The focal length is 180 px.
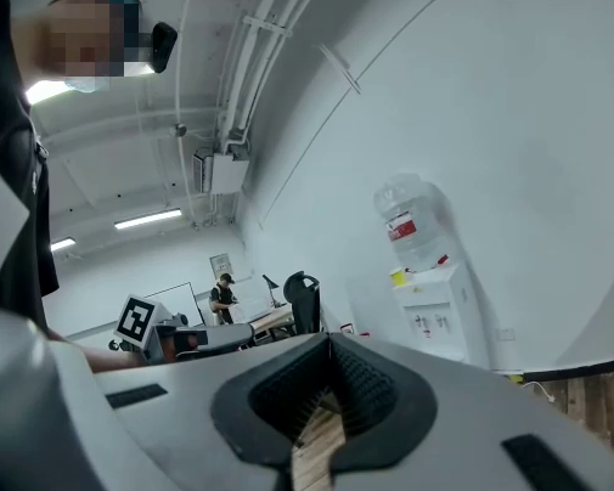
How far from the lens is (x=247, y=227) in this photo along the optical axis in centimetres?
393.4

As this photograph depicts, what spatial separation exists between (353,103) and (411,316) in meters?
1.387

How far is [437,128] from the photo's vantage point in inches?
26.54

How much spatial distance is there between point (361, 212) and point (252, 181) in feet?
7.903

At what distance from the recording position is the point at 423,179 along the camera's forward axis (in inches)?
32.26

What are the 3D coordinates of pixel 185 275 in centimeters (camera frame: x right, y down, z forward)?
(-272.5, 66.7, 380.3)

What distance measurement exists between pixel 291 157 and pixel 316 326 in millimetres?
1664

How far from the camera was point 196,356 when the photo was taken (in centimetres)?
21.4

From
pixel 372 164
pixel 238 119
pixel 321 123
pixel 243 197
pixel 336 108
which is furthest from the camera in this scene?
pixel 243 197

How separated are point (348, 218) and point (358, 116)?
75.1 centimetres

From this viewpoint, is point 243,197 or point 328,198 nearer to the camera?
point 328,198

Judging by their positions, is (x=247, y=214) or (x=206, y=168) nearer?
(x=206, y=168)

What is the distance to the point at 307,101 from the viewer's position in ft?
4.701

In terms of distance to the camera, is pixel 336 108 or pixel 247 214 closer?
pixel 336 108

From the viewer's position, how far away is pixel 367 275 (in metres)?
1.366

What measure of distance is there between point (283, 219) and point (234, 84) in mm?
1562

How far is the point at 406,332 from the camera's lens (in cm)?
115.2

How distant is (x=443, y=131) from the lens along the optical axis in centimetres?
65.6

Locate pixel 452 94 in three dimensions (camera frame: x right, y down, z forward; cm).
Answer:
(66.5, -72.5, 54.5)

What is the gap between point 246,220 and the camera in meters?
3.875

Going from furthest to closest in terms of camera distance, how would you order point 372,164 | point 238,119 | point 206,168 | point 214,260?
point 214,260 → point 206,168 → point 238,119 → point 372,164

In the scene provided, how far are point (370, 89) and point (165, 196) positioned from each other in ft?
12.347

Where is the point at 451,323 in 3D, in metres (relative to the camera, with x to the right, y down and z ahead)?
(0.617, 0.352, 0.619)
